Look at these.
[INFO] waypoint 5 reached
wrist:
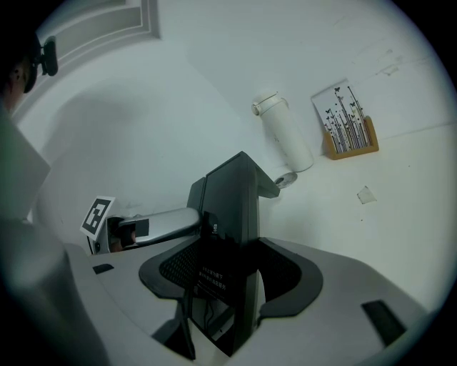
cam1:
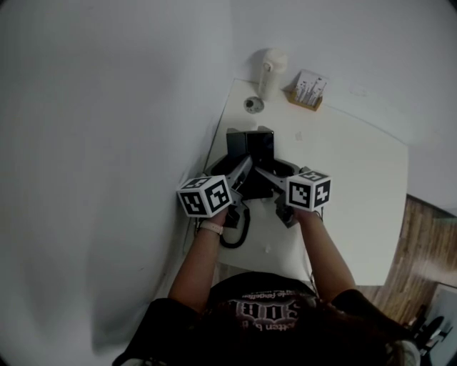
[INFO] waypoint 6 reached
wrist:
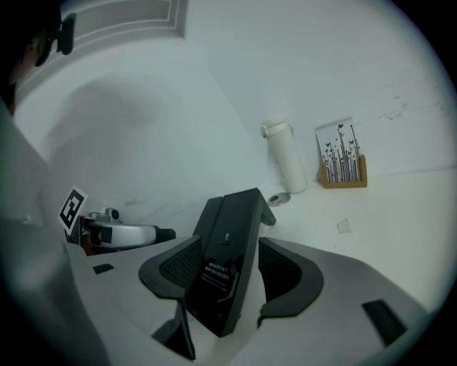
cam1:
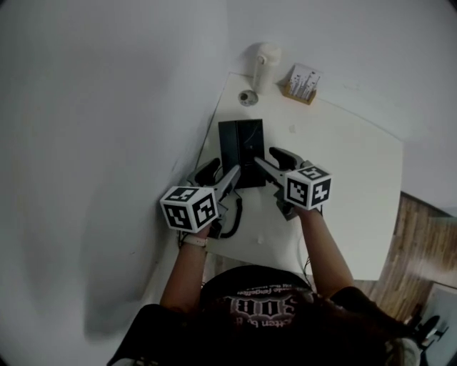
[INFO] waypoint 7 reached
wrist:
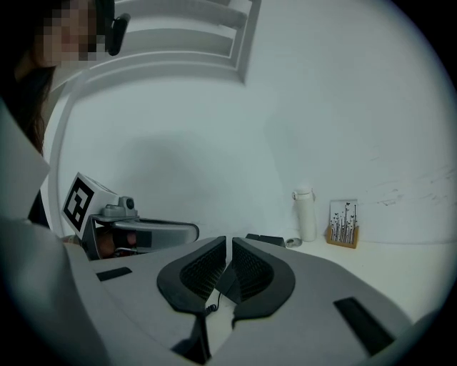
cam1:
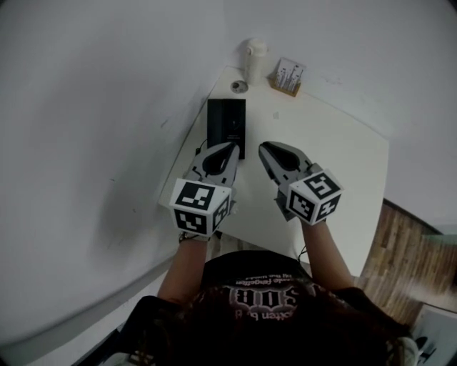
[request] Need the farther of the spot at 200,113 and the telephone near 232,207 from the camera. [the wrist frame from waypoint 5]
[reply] Farther: the spot at 200,113
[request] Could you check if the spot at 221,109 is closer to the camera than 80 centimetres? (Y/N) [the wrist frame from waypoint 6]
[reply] Y
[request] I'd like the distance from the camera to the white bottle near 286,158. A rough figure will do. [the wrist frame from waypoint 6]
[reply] Somewhere near 24 centimetres.
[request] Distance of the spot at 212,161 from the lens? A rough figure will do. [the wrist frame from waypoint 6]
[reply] It's roughly 30 centimetres from the lens.
